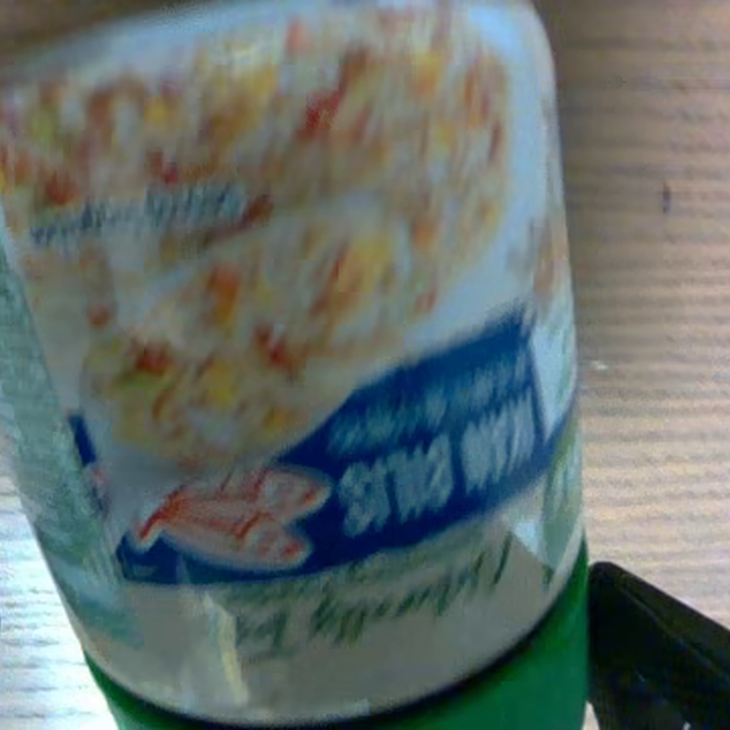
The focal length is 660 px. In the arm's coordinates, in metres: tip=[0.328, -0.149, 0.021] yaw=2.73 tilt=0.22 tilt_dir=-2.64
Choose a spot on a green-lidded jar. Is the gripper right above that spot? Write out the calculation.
Green-lidded jar: at (236, 195)
Where the gripper would land: (252, 499)
Offset right in the picture: about -0.006 m
Offset up in the picture: about 0.057 m
Picture right, in the arm's axes = (cos(yaw), sin(yaw)) = (cos(2.73), sin(2.73)) = (-0.916, 0.400)
Picture up, in the arm's axes = (-sin(yaw), cos(yaw)) = (-0.400, -0.916)
Move = offset right * picture right + offset up * picture up = -0.006 * (-0.916, 0.400) + 0.057 * (-0.400, -0.916) = (-0.017, -0.055) m
Target = tip + move = (0.328, -0.149) + (-0.017, -0.055) = (0.311, -0.204) m
Distance to move = sqrt((-0.017)^2 + (-0.055)^2) = 0.058 m
Lined up (within 0.02 m)? 0.058 >= 0.02, so no
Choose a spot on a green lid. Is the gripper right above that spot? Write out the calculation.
Green lid: at (524, 696)
Where the gripper would land: (252, 499)
Offset right in the picture: about 0.024 m
Offset up in the picture: about 0.004 m
Picture right, in the arm's axes = (cos(yaw), sin(yaw)) = (cos(2.73), sin(2.73)) = (-0.916, 0.400)
Picture up, in the arm's axes = (-sin(yaw), cos(yaw)) = (-0.400, -0.916)
Move = offset right * picture right + offset up * picture up = 0.024 * (-0.916, 0.400) + 0.004 * (-0.400, -0.916) = (-0.024, 0.006) m
Target = tip + move = (0.328, -0.149) + (-0.024, 0.006) = (0.304, -0.143) m
Distance to move = sqrt((-0.024)^2 + 0.006^2) = 0.025 m
Lined up (within 0.02 m)? 0.025 >= 0.02, so no
